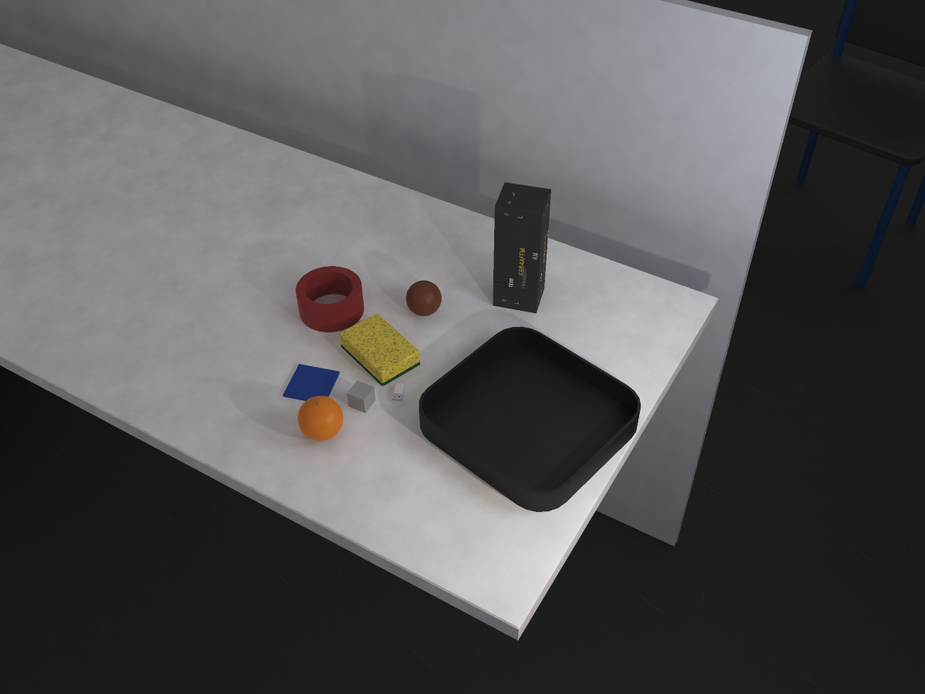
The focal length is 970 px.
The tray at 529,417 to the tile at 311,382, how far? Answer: 0.33 m.
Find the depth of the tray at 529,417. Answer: 1.39 m.
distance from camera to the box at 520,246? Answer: 1.46 m.
